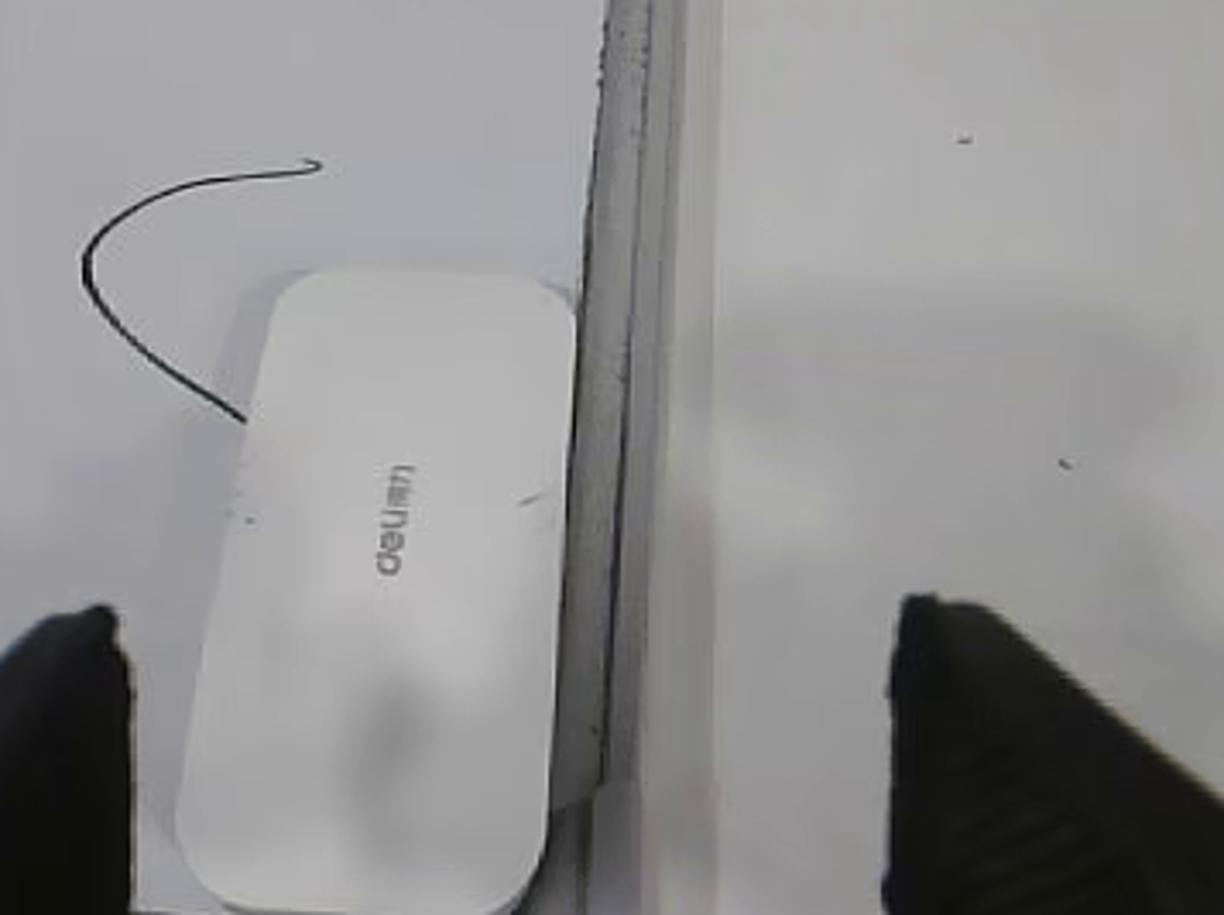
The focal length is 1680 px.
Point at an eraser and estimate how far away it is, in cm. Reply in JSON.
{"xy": [382, 598], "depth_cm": 29.4}
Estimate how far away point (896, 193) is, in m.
0.400
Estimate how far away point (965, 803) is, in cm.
10.3
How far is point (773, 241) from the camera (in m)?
0.390
